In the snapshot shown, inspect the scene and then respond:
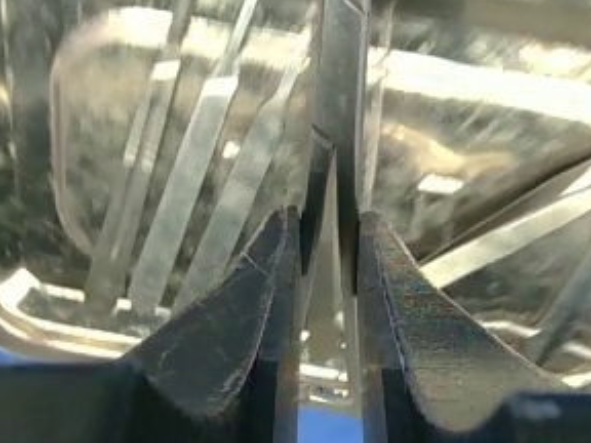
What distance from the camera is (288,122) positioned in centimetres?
23.2

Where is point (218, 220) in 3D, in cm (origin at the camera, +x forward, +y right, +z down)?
(25.6, -2.4, -0.1)

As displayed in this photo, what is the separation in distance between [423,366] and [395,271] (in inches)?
1.29

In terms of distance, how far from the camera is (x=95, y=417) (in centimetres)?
3.7

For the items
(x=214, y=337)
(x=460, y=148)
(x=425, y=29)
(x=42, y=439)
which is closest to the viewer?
(x=42, y=439)

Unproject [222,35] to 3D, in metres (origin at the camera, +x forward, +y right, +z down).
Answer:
(0.218, -0.020, -0.051)

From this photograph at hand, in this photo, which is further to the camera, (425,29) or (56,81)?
(56,81)

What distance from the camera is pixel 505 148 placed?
0.228 metres

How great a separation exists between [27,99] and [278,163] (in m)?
0.076

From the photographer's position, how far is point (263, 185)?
24.6 centimetres

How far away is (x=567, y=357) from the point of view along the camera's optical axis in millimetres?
271

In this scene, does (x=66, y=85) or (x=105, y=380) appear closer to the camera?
(x=105, y=380)

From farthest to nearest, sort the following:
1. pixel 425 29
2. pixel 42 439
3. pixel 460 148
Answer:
pixel 460 148
pixel 425 29
pixel 42 439

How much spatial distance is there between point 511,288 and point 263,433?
0.641 ft

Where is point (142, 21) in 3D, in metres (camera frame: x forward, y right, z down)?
(0.219, -0.042, -0.055)

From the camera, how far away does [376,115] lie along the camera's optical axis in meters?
0.226

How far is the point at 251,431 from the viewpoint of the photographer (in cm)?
6.7

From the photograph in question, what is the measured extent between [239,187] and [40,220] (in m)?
0.068

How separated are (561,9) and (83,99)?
5.38 inches

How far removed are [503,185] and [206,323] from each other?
159 millimetres

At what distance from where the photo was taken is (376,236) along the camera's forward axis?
128mm

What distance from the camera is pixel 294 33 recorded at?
215 mm

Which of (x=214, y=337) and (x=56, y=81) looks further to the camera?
(x=56, y=81)
